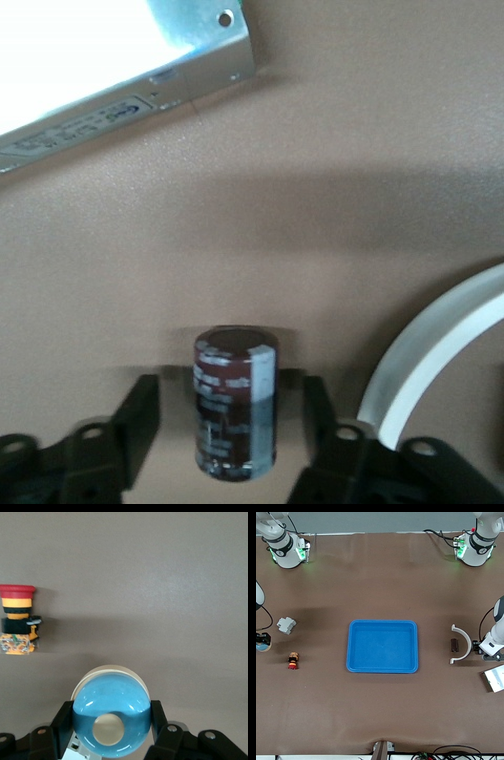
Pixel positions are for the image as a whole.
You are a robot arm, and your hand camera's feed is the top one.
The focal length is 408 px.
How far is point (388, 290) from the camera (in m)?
0.151
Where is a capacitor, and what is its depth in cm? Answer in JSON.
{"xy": [236, 415], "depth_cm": 12.8}
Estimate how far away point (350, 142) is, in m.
0.143
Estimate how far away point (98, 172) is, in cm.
14.9
